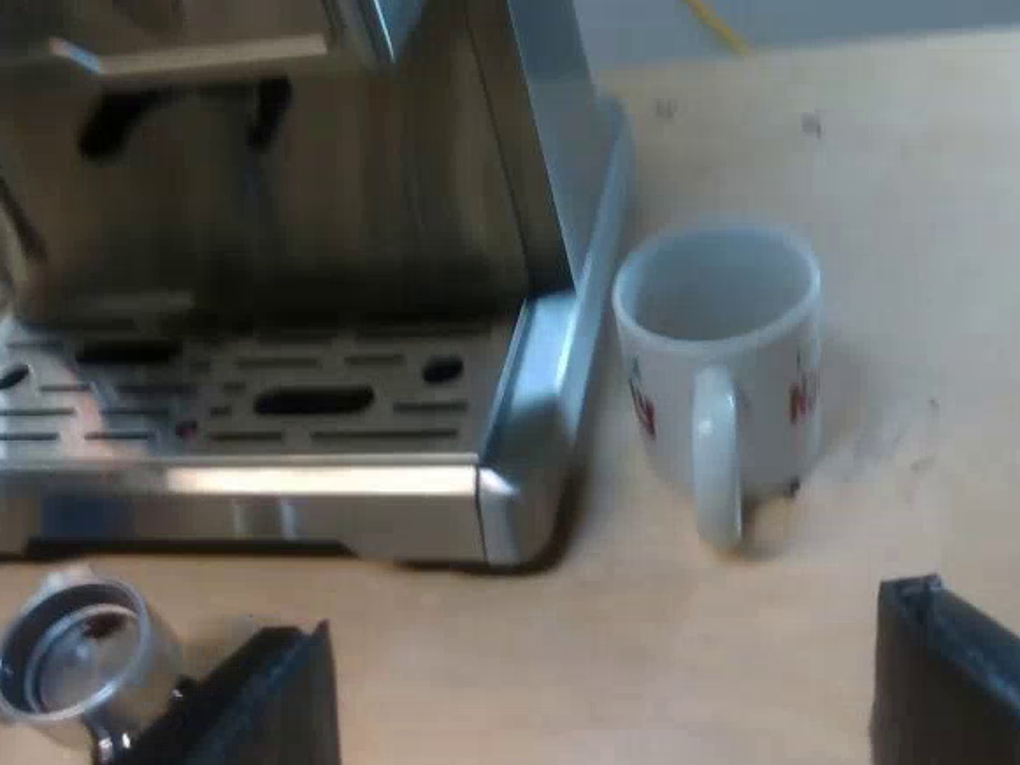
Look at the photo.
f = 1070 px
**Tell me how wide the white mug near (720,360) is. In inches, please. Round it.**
About 3 inches.

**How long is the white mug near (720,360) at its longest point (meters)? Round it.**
About 0.13 meters.

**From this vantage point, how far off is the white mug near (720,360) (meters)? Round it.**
About 0.40 meters.

